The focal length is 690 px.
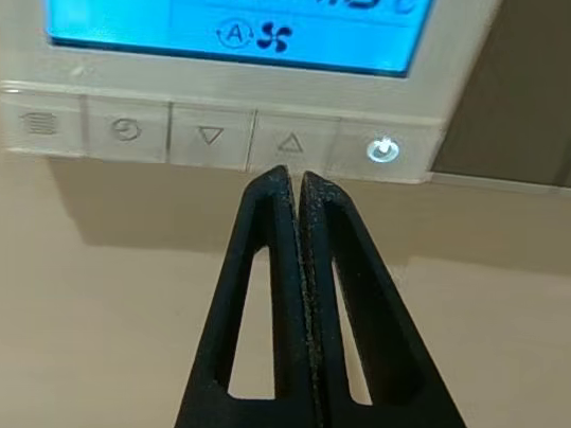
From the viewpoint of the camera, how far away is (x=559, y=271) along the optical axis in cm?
19.9

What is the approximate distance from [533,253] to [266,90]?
101mm

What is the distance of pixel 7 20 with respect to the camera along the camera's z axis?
114 mm

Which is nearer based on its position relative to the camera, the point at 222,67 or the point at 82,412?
the point at 222,67

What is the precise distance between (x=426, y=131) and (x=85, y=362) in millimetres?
137

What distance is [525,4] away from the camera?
12.4cm

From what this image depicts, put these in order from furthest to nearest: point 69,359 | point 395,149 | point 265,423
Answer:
point 69,359
point 395,149
point 265,423

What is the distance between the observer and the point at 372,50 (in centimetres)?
12.4

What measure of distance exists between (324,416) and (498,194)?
4.26 inches

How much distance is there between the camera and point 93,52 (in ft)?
0.392

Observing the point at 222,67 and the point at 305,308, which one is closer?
the point at 305,308

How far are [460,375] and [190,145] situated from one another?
0.458ft

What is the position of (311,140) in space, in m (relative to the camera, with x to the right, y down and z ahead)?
(0.005, -0.014, 0.137)

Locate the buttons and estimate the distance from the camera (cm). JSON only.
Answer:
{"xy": [209, 136], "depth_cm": 13.4}

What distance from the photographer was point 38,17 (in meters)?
0.114

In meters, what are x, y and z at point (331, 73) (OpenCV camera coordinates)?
(0.008, -0.026, 0.127)

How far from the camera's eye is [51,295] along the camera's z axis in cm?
19.3

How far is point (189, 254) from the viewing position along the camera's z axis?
7.28 inches
